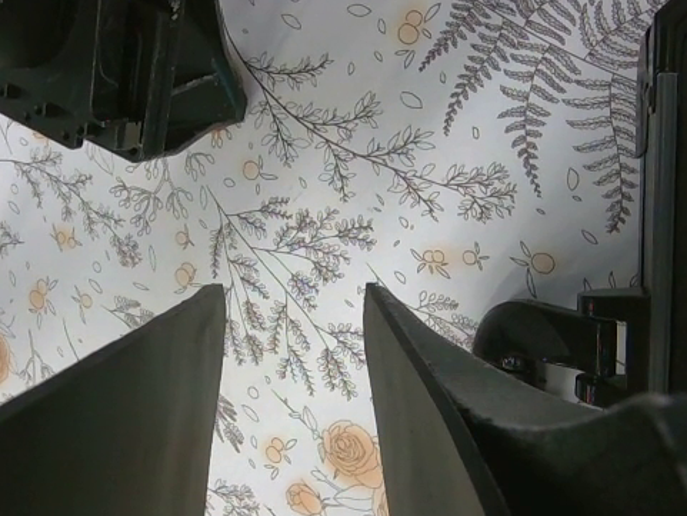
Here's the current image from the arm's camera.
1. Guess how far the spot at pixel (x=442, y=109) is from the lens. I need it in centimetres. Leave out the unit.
22.7
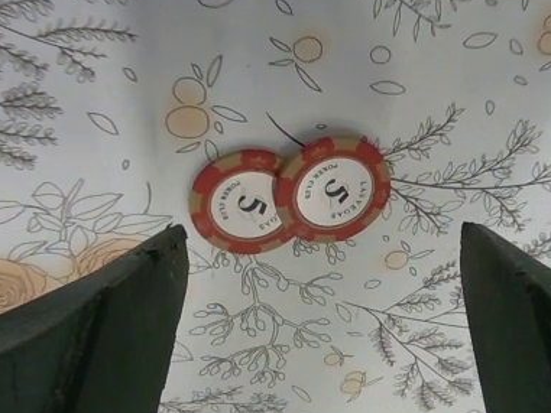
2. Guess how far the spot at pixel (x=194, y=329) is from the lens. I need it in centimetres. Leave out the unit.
22.0
